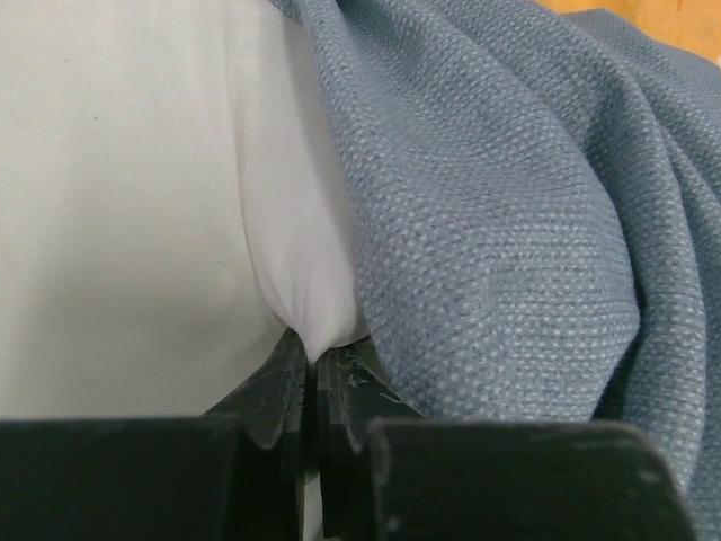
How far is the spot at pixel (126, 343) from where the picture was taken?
Roughly 15 cm.
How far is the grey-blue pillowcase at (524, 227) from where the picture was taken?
Roughly 13 cm.
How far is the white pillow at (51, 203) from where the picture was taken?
Roughly 15 cm.
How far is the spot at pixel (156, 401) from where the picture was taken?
Roughly 15 cm.
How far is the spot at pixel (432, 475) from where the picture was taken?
Roughly 3 cm.
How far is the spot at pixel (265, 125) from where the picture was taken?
Roughly 16 cm.
